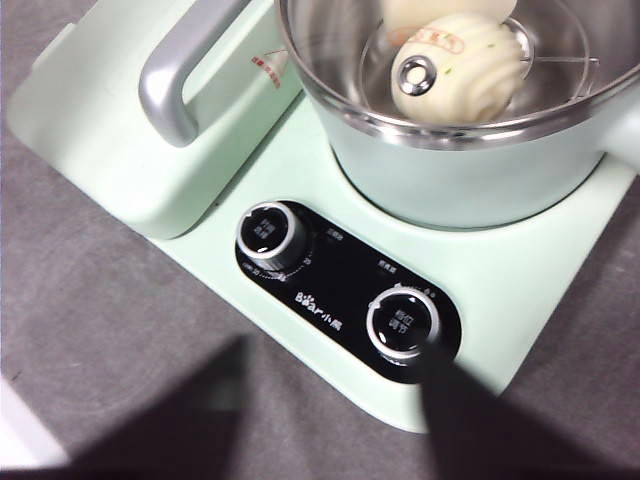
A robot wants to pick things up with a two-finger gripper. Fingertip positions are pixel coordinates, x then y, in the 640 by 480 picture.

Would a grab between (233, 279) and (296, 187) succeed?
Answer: No

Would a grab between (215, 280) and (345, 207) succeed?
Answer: No

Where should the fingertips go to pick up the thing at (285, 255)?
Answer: [[251, 195], [299, 293]]

